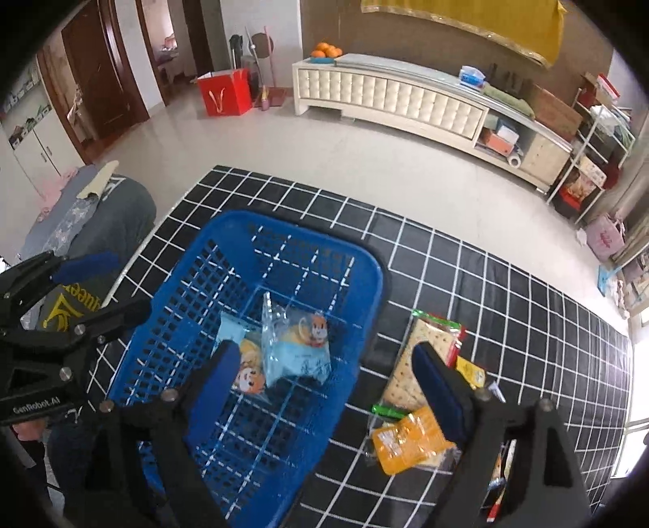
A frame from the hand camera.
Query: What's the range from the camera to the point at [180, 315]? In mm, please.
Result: roughly 217 millimeters
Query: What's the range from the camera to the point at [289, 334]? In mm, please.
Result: roughly 233 millimeters
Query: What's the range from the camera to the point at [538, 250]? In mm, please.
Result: roughly 890 millimeters
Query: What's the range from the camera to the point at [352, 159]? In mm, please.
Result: roughly 1152 millimeters
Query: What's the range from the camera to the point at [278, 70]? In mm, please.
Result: roughly 1408 millimeters
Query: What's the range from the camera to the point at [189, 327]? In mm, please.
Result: roughly 234 millimeters
